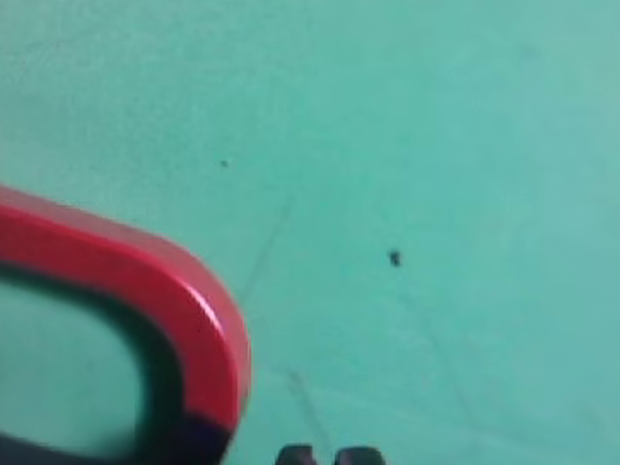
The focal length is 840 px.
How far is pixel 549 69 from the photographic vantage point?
199 mm

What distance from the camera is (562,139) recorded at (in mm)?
201

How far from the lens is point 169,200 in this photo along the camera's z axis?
0.20 meters

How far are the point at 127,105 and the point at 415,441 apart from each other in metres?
0.11

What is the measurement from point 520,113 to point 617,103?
0.02 m

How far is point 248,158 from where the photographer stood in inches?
8.01

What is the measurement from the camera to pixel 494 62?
0.652 ft

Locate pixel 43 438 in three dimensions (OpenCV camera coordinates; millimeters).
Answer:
(-66, 51, 209)

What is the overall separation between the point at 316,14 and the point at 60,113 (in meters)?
0.07

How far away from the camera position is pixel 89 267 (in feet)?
0.62

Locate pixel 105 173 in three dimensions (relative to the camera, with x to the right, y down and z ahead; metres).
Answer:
(-0.049, -0.014, 0.205)

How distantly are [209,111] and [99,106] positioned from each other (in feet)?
0.09

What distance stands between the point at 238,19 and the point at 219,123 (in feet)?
0.08

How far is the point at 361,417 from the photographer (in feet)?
0.69

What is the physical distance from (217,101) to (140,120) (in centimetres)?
1.9

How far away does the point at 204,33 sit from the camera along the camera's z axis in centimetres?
20.1

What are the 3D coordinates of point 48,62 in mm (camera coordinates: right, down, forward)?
(-62, -40, 203)

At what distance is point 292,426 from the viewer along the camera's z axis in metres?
0.21
